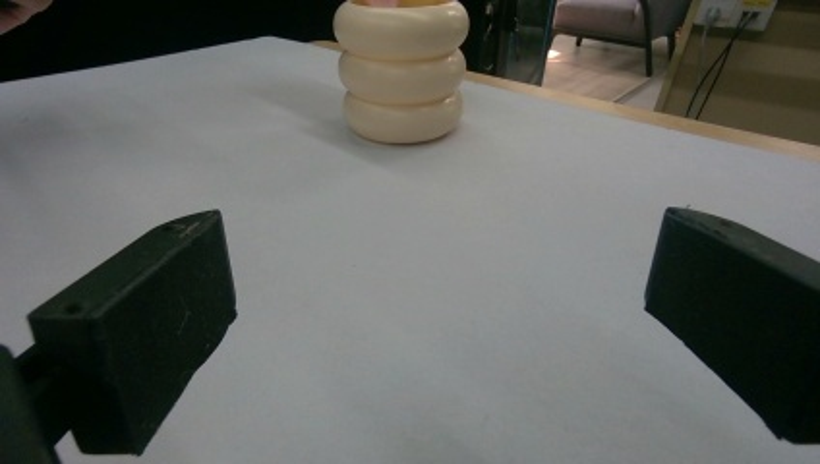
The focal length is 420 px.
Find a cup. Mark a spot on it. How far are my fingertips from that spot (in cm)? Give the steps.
Where the fingertips would meet: pixel (442, 256), depth ≈ 11.2 cm
Cup: pixel (403, 74), depth ≈ 30.3 cm
Forward = object depth - fingertip depth = 30.3 - 11.2 = 19.1 cm
Right of the fingertips ≈ -1.3 cm
Down from the fingertips ≈ -12.0 cm
Distance = √(forward² + right² + down²) = √(19.1² + (-1.3)² + (-12.0)²) = 22.6 cm
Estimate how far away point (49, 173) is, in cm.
30.4
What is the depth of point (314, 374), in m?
0.166
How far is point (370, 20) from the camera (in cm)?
28.5
